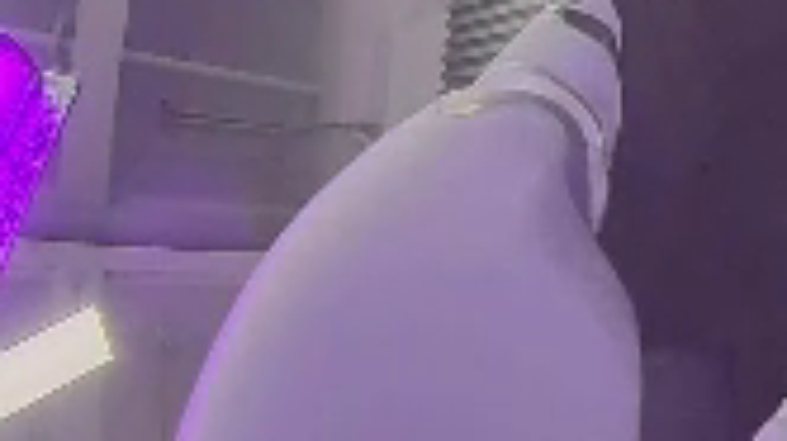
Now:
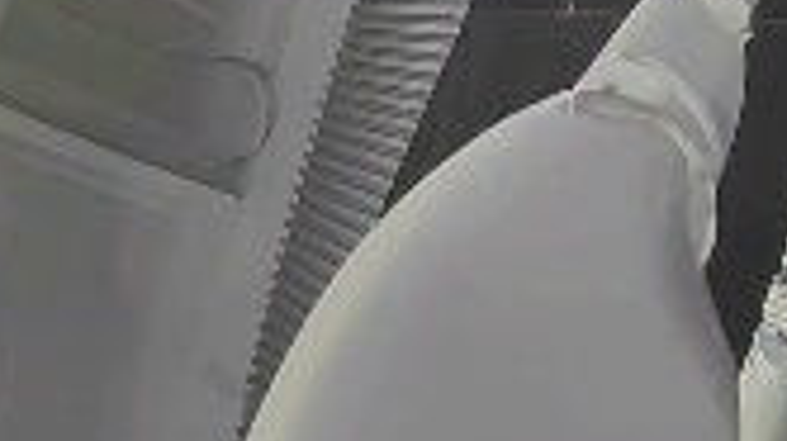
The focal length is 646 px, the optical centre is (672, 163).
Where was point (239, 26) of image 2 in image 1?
[339, 90]
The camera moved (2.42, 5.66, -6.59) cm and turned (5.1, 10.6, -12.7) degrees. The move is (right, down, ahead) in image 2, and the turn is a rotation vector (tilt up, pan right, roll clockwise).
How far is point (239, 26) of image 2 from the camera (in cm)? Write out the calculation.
Match in image 1: (339, 90)
Lens distortion: too large to triangulate
Depth: about 175.2 cm
